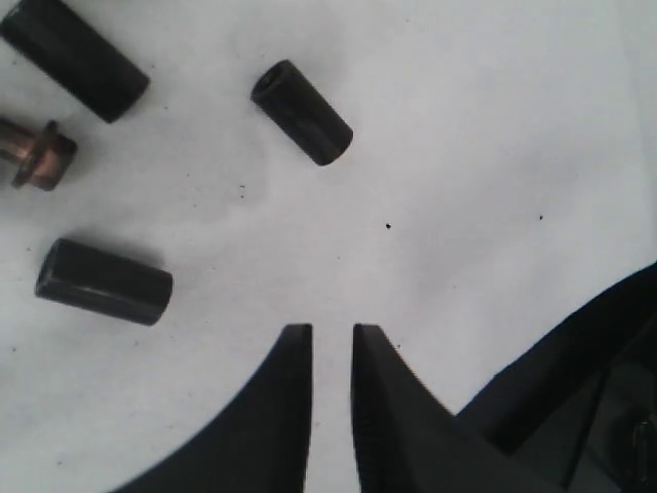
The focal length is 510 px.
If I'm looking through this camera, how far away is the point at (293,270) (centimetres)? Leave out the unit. 18.9
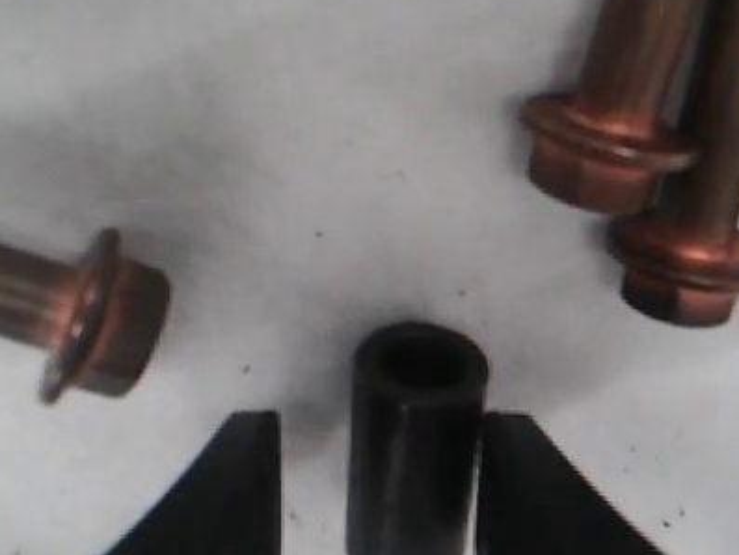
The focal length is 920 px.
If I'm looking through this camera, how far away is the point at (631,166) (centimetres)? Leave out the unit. 10.1
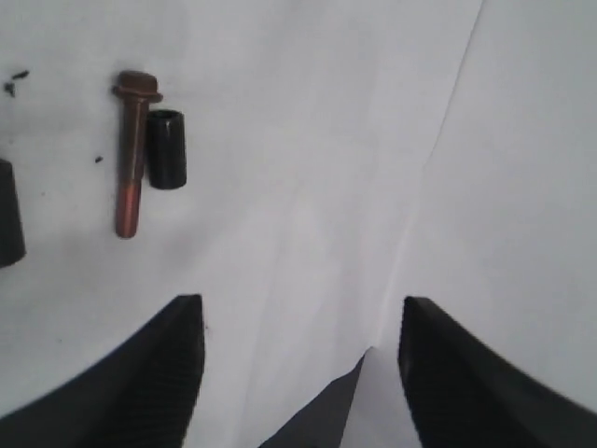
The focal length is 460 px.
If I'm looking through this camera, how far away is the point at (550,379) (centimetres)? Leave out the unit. 53.9
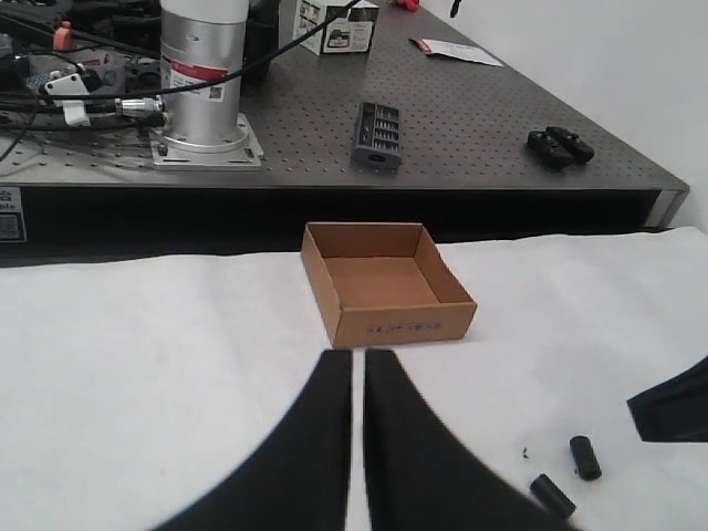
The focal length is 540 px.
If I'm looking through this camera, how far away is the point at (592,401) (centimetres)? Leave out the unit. 54.2
